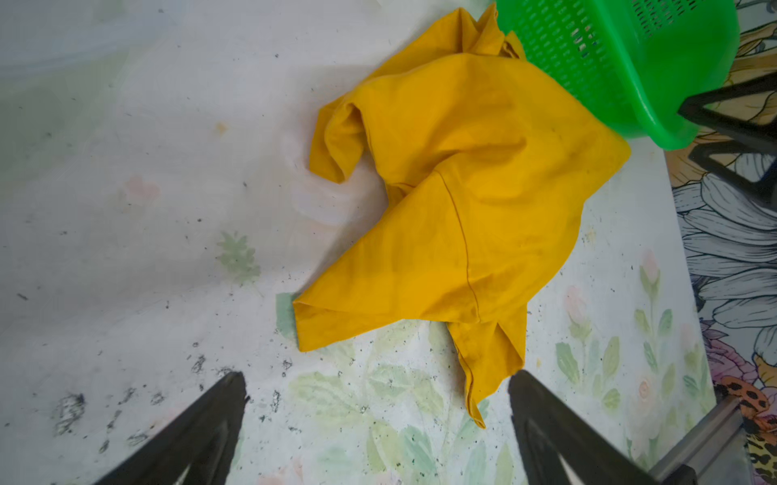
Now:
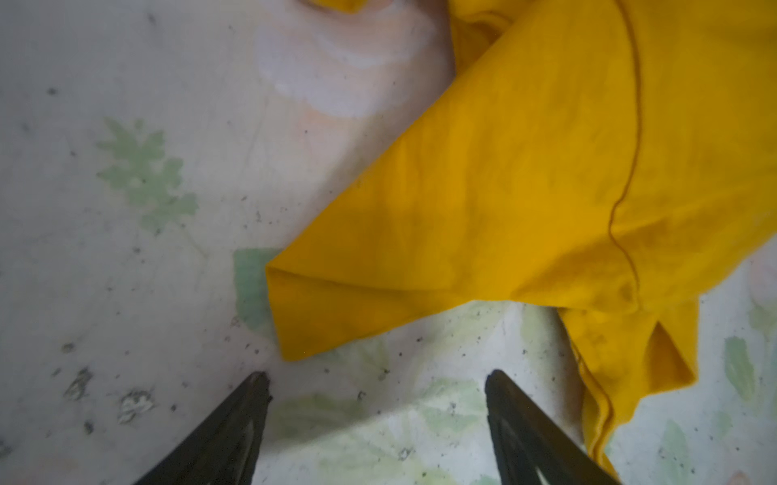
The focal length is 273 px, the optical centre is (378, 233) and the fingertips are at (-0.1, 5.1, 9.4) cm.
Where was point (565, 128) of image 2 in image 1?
[432, 236]
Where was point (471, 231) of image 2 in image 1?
[396, 282]
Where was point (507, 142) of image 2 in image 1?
[408, 242]
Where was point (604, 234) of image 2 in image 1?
[465, 282]
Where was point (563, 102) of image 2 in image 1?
[430, 225]
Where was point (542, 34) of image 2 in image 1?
[419, 201]
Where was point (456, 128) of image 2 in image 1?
[385, 236]
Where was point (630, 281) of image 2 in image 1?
[474, 306]
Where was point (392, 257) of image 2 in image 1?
[357, 296]
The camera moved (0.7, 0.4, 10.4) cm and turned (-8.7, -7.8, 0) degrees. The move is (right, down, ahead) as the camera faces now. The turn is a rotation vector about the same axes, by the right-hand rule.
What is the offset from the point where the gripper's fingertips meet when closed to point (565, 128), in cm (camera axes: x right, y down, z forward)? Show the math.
Match in image 1: (432, 236)
Lens distortion: small
Corrected for the turn = (432, 236) rotated by (8.7, 7.8, 0) degrees = (473, 194)
Shift in x = 473 - 565 = -92 px
Pixels from centre = 473 - 378 = 95 px
Depth = (focal length · move right - pixels from centre · move ahead) / shift = (273 · 0.7 - 95 · 10.4) / (-92) = (191.1 - 988) / (-92) = -796.9 / (-92) = 8.7 cm
Right of the camera ≈ 5.9 cm
Down from the camera ≈ -3.1 cm
From the fingertips = (right, down, depth) - fingertips = (5.9, -3.1, 8.7) - (-0.1, 5.1, 9.4) = (6.0, -8.2, -0.7) cm
Between the fingers? no
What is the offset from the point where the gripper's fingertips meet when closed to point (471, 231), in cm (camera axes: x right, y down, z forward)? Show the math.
Match in image 1: (396, 282)
Lens distortion: small
Corrected for the turn = (396, 282) rotated by (8.7, 7.8, 0) degrees = (433, 240)
Shift in x = 433 - 471 = -38 px
Pixels from centre = 433 - 378 = 55 px
Depth = (focal length · move right - pixels from centre · move ahead) / shift = (273 · 0.7 - 55 · 10.4) / (-38) = (191.1 - 572) / (-38) = -380.9 / (-38) = 10.0 cm
Right of the camera = (x - centre x) · depth / focal length = (471 - 378) · 10.0 / 273 = 3.4 cm
Down from the camera = (y - centre y) · depth / focal length = (231 - 233) · 10.0 / 273 = -0.1 cm
From the fingertips = (right, down, depth) - fingertips = (3.4, -0.1, 10.0) - (-0.1, 5.1, 9.4) = (3.5, -5.2, 0.6) cm
Between the fingers? no
